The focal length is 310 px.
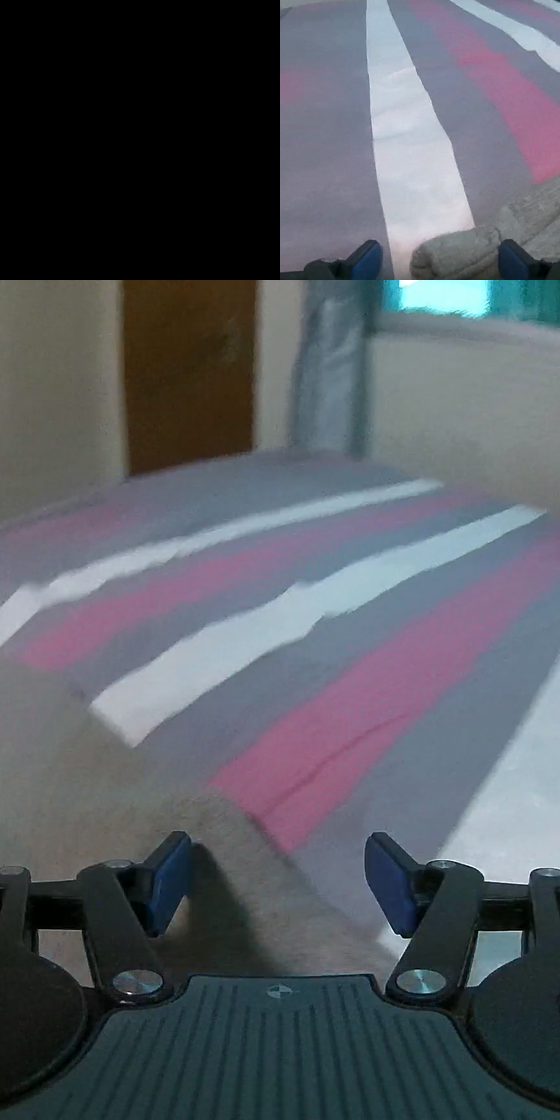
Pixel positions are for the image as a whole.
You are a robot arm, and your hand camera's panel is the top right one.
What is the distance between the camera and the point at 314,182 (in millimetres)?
204

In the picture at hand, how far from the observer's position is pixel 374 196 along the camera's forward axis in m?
0.190

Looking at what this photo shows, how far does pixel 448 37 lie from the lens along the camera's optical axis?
434mm

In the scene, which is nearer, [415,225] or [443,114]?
[415,225]

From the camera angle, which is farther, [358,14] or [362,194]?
[358,14]

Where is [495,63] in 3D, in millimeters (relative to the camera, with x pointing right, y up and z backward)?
(87, 91, -346)

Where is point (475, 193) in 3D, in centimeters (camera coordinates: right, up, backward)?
(3.4, -3.3, -18.5)

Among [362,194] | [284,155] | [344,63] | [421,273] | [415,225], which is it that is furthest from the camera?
[344,63]

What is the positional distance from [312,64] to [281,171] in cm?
21.8

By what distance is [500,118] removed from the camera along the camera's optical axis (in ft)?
0.829

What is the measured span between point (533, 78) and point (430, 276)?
247mm

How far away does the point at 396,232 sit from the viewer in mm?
166

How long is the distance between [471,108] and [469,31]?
0.238 m

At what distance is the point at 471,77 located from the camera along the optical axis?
31.9 centimetres

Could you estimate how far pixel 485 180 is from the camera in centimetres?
19.4

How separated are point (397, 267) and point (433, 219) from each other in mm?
37

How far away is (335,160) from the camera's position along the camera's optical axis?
22.1cm
